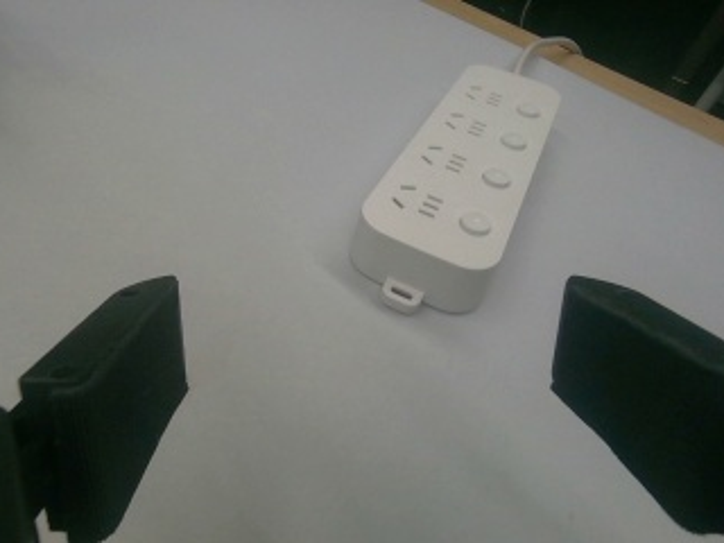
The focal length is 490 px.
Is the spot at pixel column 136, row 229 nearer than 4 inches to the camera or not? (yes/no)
No.
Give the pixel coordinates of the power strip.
column 451, row 188
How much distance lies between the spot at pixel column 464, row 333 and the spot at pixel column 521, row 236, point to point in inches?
Estimated: 3.3 inches.
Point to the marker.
There isn't a marker in this view.
